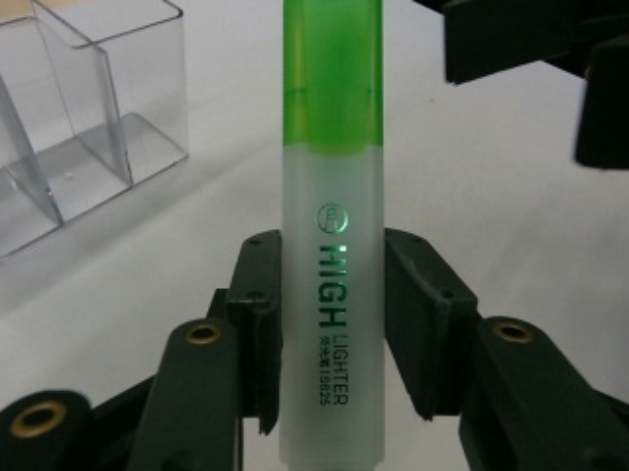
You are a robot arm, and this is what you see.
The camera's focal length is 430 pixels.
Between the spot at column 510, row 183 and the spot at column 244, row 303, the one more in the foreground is the spot at column 244, row 303.
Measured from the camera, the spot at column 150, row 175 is 0.238 metres away.
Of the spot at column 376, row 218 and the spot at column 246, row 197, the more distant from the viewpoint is the spot at column 246, row 197.
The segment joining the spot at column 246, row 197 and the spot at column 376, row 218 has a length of 0.167 metres.
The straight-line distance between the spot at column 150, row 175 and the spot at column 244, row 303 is 0.193 metres.
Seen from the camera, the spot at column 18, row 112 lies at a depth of 0.156 metres.
